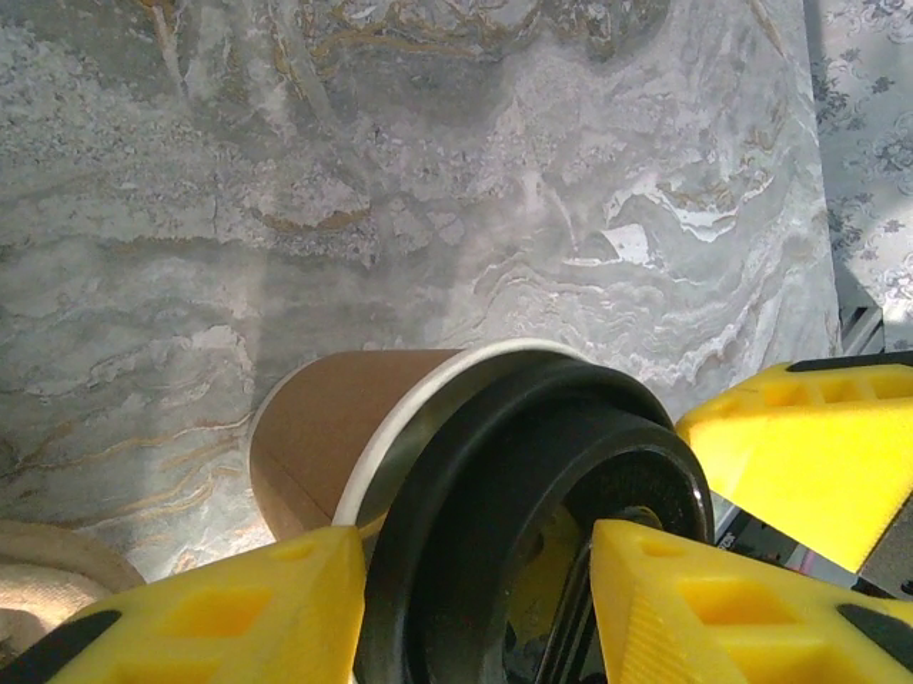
If the black lid at pixel <542, 486> tows the tan paper cup at pixel <321, 429> behind it, which way is the pair heading in the image, right or left? Right
If the picture were rotated 90 degrees clockwise, would the tan paper cup at pixel <321, 429> appear above or below the black lid at pixel <542, 486>? Above
